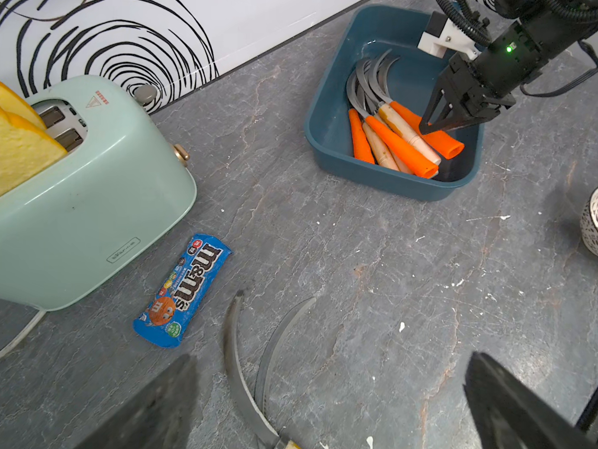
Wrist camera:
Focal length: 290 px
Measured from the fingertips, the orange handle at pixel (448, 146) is fifteen inches away.
